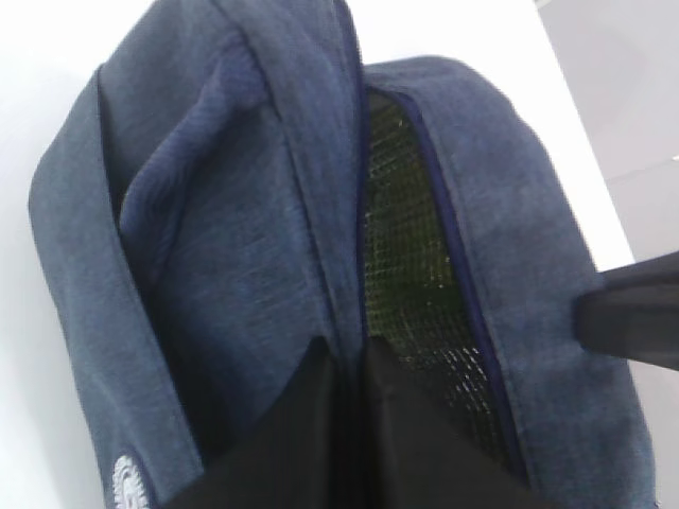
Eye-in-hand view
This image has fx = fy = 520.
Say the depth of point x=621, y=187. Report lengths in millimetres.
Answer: ~769 millimetres
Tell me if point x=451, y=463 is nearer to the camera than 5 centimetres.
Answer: no
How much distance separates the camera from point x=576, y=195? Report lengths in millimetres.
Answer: ~628 millimetres
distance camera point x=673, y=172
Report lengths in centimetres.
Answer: ~78.7 centimetres
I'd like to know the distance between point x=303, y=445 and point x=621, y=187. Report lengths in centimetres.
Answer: ~81.5 centimetres
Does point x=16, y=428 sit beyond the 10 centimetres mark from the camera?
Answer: yes
